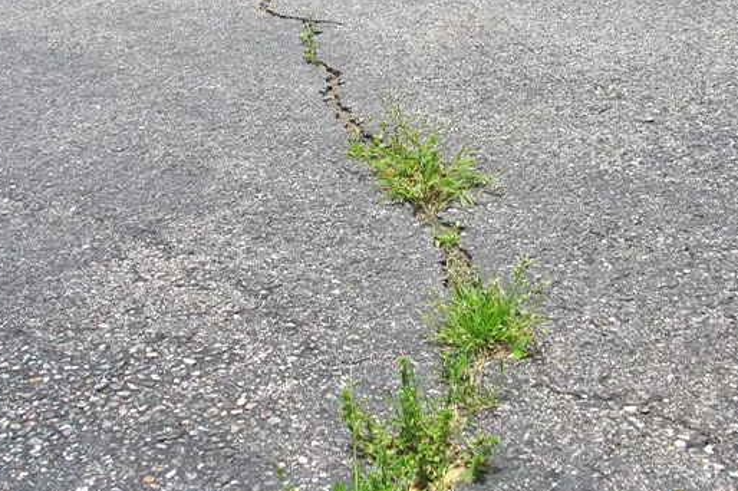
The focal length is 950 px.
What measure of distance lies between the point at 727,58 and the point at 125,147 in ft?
8.11

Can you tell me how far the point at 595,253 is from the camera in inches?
105

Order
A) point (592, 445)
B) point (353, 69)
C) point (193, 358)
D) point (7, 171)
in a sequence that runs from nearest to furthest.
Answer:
point (592, 445) → point (193, 358) → point (7, 171) → point (353, 69)

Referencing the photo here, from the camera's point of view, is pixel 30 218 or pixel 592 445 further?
pixel 30 218

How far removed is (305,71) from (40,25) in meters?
1.80

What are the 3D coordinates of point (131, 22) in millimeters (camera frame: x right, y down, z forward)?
(-1259, -1183, 5059)

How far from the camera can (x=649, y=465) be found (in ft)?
6.26

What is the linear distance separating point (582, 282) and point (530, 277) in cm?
14

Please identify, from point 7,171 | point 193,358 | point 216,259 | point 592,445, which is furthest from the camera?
point 7,171

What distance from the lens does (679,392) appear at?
211cm

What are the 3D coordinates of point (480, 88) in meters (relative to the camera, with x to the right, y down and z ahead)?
(0.45, -0.64, 3.86)

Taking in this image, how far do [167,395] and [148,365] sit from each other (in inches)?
5.9

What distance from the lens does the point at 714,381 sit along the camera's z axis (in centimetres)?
214

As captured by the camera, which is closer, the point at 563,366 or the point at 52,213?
the point at 563,366

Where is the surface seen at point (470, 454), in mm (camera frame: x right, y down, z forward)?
(210, 433, 1964)

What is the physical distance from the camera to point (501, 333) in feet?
7.58

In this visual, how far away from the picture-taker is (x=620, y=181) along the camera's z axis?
3049mm

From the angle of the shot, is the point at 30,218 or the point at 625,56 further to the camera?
the point at 625,56

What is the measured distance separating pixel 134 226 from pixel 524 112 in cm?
153

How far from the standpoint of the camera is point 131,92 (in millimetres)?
4115

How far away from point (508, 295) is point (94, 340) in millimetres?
1085

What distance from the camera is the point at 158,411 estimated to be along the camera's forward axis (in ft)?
7.18

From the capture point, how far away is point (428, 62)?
4.17 metres
